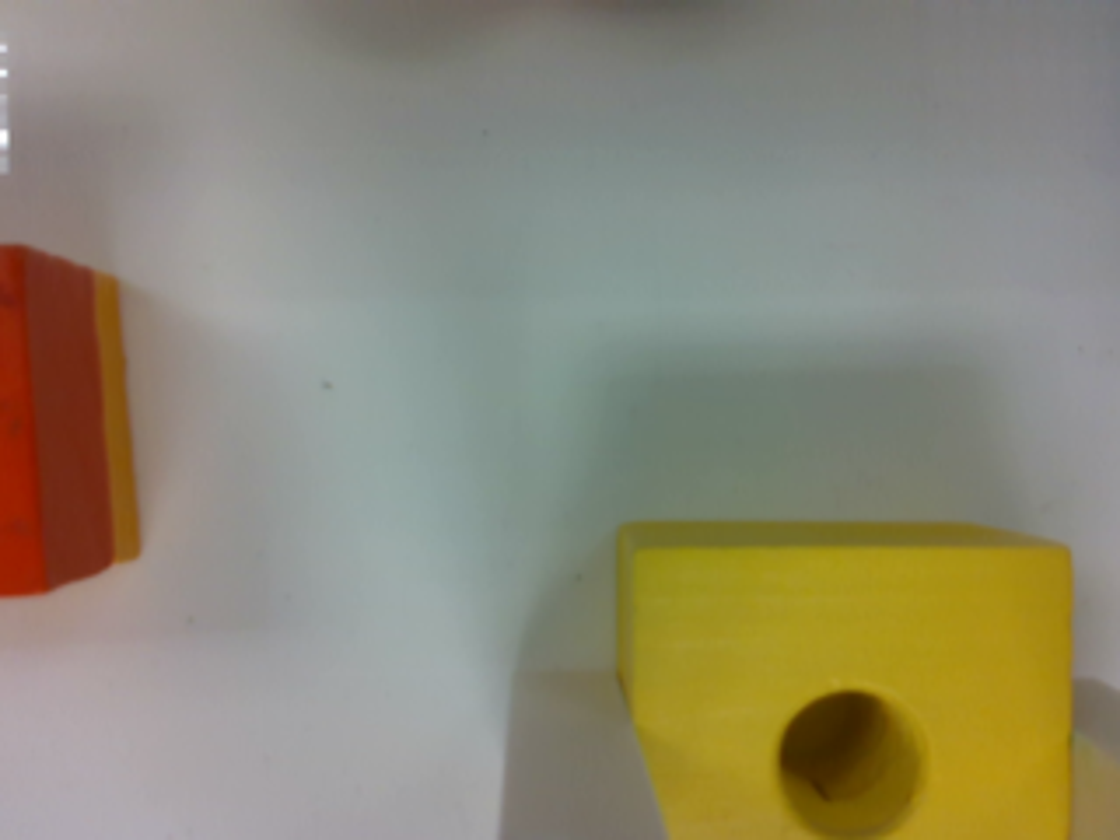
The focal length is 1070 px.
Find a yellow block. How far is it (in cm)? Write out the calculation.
Location: (834, 680)
Edge pixels: (624, 682), (1069, 682)
Size in pixels = 1069 - 624 = 445 px
Physical size ~ 5.0 cm
Distance from the camera = focal length * physical size / size in pixels = 1070 * 5.0 / 445 = 12.0 cm
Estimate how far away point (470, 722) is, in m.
0.153
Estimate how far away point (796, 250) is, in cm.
15.3
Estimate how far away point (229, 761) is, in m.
0.152
